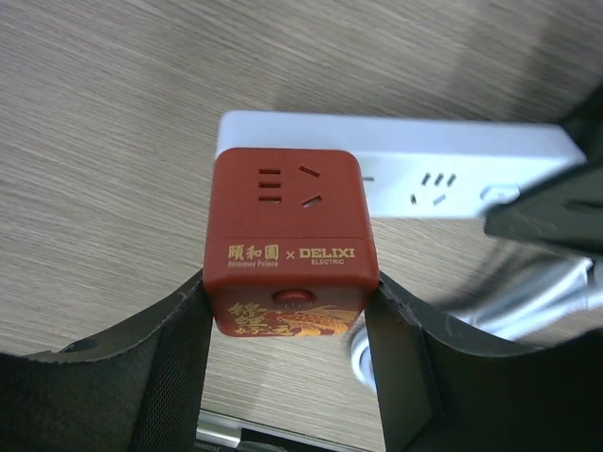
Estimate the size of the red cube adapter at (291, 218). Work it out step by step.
Actual size ≈ 6.9 cm
Edges: (291, 150), (291, 335)
Size in the image = 335 - 150 = 185 px
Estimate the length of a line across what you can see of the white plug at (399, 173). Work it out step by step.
Actual size ≈ 4.8 cm
Edges: (397, 217), (402, 119)
Size in the image = √((402 - 397)² + (217 - 119)²) = 98 px
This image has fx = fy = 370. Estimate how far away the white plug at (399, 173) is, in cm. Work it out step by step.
Distance from the camera = focal length × actual size / size in the image = 370 × 4.8 / 98 = 18.1 cm
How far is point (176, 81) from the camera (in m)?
0.218
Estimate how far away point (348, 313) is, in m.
0.129
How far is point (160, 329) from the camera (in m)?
0.083
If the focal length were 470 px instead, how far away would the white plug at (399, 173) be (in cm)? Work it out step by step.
Distance from the camera = focal length × actual size / size in the image = 470 × 4.8 / 98 = 23.0 cm
